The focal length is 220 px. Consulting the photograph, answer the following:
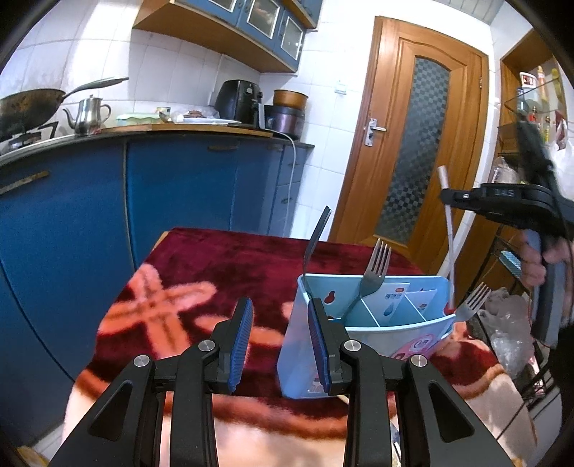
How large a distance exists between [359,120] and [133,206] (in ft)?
4.243

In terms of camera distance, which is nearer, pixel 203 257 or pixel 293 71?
pixel 203 257

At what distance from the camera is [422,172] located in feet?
3.668

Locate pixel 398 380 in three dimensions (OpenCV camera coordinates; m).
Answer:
(0.042, 0.049, 0.062)

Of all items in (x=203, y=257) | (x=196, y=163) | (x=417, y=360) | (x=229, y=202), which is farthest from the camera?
(x=229, y=202)

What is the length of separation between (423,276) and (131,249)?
653 mm

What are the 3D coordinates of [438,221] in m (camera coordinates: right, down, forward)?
(1.018, -0.156, 1.174)

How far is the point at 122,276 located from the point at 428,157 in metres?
1.591

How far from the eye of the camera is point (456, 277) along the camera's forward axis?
1.037 m

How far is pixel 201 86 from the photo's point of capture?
95.6 centimetres

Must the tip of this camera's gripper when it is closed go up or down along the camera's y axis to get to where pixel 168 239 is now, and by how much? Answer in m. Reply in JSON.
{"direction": "up", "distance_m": 0.047}

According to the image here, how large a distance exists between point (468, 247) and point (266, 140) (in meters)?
1.285

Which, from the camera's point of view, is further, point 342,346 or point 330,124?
point 330,124

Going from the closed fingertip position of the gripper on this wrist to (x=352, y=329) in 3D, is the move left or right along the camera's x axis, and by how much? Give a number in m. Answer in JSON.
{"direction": "right", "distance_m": 0.045}

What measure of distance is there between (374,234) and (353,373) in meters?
1.444

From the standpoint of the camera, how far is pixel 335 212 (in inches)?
57.93

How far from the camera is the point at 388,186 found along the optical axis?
1225 millimetres

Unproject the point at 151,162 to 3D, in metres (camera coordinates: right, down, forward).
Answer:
(-0.336, -0.214, 0.472)

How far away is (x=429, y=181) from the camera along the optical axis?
1.119 m

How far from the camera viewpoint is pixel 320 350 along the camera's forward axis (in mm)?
81

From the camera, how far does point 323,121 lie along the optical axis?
1303mm

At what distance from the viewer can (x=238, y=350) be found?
0.080 metres

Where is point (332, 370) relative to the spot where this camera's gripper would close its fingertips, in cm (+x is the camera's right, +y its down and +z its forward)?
(1.8, 0.9, -6.3)

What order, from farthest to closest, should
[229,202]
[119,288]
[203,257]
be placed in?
[229,202]
[119,288]
[203,257]

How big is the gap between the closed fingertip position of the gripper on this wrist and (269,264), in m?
0.235

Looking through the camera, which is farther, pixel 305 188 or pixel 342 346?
pixel 305 188

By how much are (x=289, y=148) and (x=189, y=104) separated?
62.2cm
